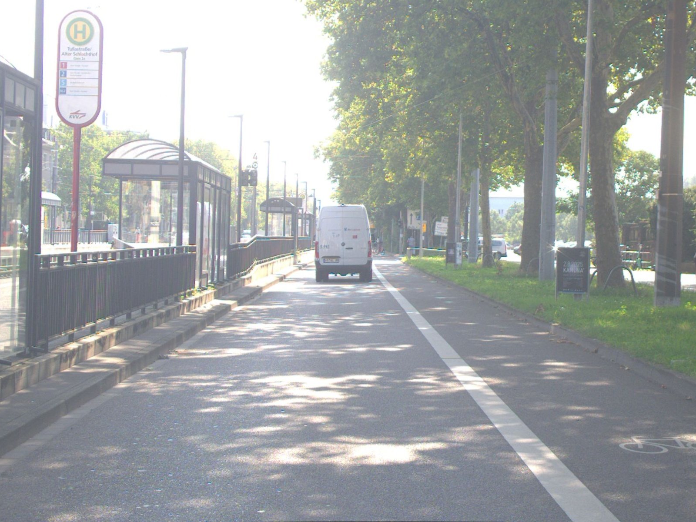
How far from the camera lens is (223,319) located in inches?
993

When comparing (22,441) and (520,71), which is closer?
(22,441)

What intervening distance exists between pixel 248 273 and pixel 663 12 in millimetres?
13057

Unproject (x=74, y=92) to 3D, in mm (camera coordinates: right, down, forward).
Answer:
(-3254, -1986, 17736)

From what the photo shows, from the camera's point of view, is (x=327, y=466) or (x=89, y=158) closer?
(x=327, y=466)

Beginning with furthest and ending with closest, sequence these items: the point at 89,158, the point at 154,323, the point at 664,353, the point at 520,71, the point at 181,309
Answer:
the point at 520,71
the point at 181,309
the point at 154,323
the point at 89,158
the point at 664,353

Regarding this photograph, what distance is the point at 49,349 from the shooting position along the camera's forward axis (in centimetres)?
1397

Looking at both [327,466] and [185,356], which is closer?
[327,466]

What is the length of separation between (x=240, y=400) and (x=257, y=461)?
3547 millimetres

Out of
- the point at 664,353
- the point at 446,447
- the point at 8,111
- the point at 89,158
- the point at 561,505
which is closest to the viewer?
the point at 561,505

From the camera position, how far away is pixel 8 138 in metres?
12.3

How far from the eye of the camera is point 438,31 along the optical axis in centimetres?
4015

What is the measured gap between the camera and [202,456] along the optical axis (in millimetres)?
10003

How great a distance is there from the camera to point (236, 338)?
21.4 metres

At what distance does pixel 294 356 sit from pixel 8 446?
8.52 metres

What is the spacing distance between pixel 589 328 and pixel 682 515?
13.7 metres

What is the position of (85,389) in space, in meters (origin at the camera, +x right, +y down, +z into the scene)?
(-2.30, 1.12, 13.11)

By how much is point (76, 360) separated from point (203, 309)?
11.2 meters

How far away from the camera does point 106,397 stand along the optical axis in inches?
538

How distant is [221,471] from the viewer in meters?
9.47

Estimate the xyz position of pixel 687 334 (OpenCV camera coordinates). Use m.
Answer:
(4.46, 0.96, 19.54)

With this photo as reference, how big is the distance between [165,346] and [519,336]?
583 centimetres

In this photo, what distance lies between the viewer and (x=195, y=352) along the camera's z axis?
19083 millimetres
